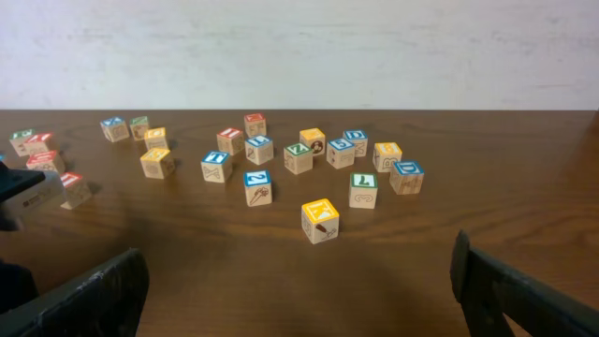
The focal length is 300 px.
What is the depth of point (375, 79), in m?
0.58
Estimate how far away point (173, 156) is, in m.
0.47
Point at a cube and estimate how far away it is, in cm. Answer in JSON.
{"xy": [406, 178], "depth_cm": 36.9}
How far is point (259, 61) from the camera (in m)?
0.57
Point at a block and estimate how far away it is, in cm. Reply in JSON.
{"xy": [319, 212], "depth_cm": 31.2}
